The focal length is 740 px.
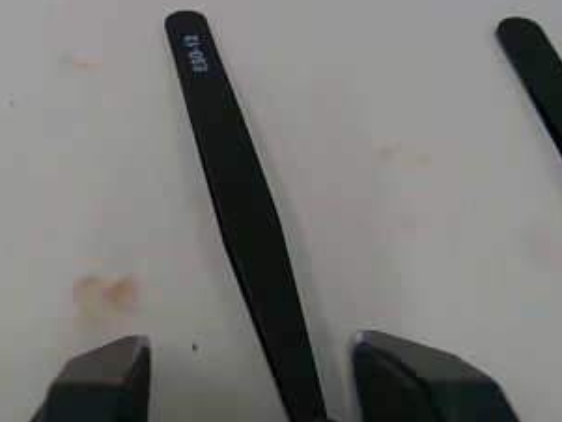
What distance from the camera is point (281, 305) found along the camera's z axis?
0.104m

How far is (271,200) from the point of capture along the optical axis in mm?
116

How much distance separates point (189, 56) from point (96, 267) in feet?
0.152

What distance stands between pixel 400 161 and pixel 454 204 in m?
0.012

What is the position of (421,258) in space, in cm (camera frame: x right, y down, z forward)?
(2.1, 0.7, 11.4)

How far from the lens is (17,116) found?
0.127 metres

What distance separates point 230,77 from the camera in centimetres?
13.6

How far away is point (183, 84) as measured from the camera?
0.428ft

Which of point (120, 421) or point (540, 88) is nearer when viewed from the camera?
point (120, 421)

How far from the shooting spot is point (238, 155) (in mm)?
120

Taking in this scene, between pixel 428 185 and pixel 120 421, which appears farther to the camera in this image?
pixel 428 185

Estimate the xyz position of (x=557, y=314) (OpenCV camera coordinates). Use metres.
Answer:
(0.040, 0.015, 0.111)

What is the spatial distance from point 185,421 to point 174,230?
0.032 metres

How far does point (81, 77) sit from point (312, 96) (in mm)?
42

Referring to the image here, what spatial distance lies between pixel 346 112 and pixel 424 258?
0.106ft

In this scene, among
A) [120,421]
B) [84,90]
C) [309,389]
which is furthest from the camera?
[84,90]

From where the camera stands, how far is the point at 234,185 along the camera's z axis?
11.6 cm

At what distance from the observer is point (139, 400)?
0.280 ft

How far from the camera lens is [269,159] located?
4.90 inches

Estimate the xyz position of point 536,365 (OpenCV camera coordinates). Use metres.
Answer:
(0.035, 0.022, 0.104)

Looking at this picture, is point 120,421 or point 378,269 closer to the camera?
point 120,421

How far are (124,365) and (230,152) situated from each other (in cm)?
4.6

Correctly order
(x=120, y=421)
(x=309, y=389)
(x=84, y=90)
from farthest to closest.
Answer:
(x=84, y=90), (x=309, y=389), (x=120, y=421)
